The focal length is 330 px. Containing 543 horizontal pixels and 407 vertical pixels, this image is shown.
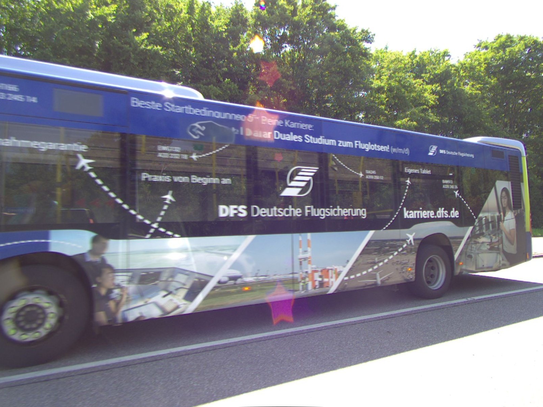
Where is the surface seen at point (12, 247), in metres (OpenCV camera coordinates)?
(-2.47, 0.40, 3.27)

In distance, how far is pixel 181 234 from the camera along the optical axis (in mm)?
3946

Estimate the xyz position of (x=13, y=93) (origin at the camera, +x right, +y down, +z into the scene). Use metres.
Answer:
(-2.48, -1.02, 3.31)

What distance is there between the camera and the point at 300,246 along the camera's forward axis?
467 cm

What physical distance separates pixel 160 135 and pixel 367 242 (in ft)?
11.1

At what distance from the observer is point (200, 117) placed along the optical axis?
4.16 meters

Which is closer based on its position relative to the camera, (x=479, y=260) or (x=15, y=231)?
(x=15, y=231)

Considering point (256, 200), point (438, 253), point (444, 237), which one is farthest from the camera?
point (444, 237)

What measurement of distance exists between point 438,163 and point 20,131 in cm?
622

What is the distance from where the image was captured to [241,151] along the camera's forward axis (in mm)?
6404

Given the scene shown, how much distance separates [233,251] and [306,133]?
196 cm

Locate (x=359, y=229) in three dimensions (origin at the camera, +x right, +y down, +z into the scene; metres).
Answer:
(1.37, 0.38, 5.12)

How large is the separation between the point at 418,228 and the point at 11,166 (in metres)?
5.70

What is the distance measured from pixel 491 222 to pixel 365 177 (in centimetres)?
291

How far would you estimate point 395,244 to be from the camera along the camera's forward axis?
5507 mm

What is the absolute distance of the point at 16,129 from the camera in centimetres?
339

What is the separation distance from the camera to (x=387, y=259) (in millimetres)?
5347

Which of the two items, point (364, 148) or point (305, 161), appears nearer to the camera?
point (364, 148)

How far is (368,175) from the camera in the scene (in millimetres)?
8353

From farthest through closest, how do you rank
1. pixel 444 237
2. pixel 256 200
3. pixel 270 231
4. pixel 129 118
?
pixel 444 237
pixel 256 200
pixel 270 231
pixel 129 118

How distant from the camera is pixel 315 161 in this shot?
5857 millimetres

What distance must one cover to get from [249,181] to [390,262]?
273 cm

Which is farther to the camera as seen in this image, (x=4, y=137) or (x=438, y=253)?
(x=438, y=253)
